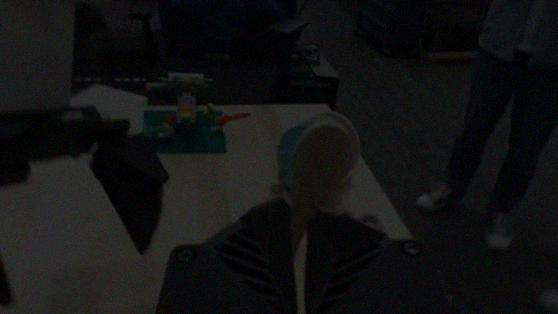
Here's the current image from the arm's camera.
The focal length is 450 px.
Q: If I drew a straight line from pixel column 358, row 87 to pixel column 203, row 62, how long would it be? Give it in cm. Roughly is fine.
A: 148 cm
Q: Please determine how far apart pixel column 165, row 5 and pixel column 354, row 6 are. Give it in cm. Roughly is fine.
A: 349 cm
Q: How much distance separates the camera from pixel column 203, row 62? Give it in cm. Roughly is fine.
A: 200 cm
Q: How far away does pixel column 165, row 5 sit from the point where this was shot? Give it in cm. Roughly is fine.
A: 194 cm
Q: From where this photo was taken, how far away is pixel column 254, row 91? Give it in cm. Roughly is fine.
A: 182 cm
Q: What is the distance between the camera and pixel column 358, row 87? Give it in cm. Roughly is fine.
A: 319 cm
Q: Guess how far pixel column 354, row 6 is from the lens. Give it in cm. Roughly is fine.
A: 501 cm
